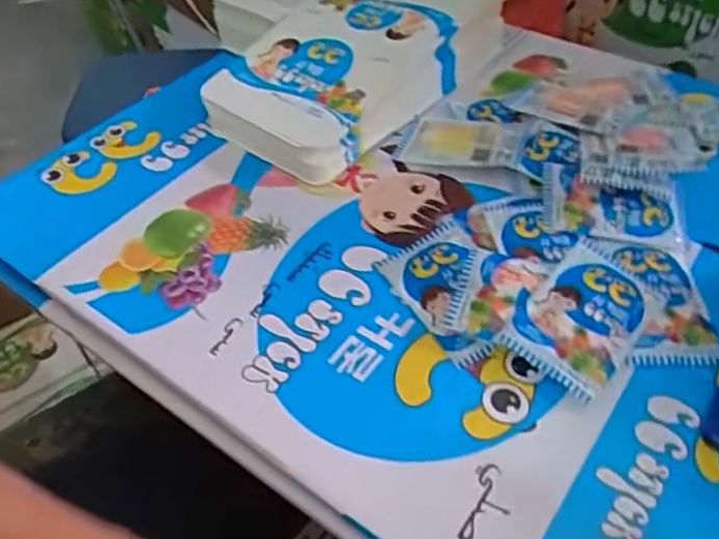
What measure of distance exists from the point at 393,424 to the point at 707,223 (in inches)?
12.98

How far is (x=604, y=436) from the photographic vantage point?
364 millimetres

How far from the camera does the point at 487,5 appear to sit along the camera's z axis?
0.639 meters

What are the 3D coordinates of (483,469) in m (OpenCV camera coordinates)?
(0.068, 0.110, 0.357)

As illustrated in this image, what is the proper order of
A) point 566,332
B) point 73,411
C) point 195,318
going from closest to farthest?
point 566,332 → point 195,318 → point 73,411

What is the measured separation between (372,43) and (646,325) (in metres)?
0.333

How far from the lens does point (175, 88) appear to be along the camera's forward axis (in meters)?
0.592

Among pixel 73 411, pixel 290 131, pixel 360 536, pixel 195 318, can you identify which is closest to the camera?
pixel 360 536

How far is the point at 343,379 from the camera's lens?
0.401 meters

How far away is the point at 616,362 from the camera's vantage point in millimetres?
388

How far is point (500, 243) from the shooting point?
450 mm

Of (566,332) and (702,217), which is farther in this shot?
(702,217)

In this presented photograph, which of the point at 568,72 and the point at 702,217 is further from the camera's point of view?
the point at 568,72

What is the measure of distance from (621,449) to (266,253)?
0.266 metres

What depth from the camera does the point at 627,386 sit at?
15.16 inches

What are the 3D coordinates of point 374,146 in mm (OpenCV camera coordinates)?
(13, -103, 547)

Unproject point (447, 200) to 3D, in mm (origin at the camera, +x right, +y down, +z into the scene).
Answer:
(67, -53, 502)

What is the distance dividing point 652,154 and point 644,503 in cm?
25.9

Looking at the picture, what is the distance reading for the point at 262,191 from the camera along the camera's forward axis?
0.516 metres

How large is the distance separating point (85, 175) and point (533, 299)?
369 millimetres

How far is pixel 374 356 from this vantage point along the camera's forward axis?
0.412 m

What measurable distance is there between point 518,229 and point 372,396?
0.532ft

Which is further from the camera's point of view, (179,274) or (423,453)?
(179,274)
